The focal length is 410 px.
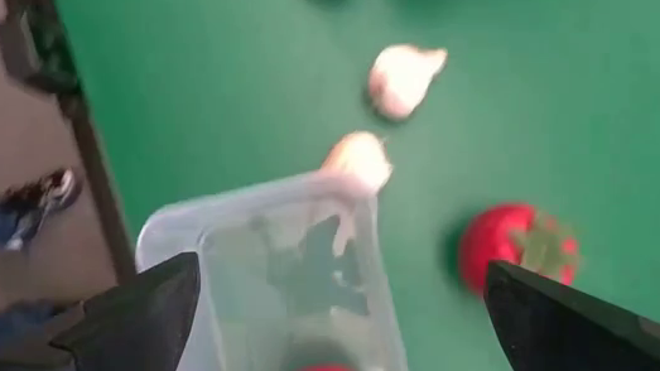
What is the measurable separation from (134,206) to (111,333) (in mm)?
279

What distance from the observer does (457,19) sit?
0.33m

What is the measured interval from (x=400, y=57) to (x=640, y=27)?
189 millimetres

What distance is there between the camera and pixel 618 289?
30.5 cm

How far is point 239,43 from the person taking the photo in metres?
0.33

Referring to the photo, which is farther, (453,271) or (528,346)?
(453,271)

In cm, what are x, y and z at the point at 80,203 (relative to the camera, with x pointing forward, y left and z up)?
(115.8, 73.5, -5.4)

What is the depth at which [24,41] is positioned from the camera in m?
0.28

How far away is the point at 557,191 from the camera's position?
1.024 feet

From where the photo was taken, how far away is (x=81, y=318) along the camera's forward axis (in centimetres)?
6.5

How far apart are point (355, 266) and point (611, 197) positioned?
196 mm

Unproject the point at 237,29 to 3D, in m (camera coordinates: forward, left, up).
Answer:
(0.328, 0.074, 0.124)

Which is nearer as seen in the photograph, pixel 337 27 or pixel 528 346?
pixel 528 346

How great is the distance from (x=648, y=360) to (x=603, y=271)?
28.8cm

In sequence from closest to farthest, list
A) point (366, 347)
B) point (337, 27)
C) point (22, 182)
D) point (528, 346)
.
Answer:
point (528, 346), point (366, 347), point (337, 27), point (22, 182)

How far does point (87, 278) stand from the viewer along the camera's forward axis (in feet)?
3.71

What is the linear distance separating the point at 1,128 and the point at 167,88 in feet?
4.03

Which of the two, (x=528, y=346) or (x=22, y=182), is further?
(x=22, y=182)

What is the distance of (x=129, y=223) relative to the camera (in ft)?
1.03

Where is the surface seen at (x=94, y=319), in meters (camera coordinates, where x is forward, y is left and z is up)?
(0.065, 0.039, -0.022)

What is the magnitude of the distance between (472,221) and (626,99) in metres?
0.16

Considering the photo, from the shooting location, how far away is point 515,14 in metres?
0.33

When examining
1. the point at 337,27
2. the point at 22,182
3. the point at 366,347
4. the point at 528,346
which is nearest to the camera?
the point at 528,346
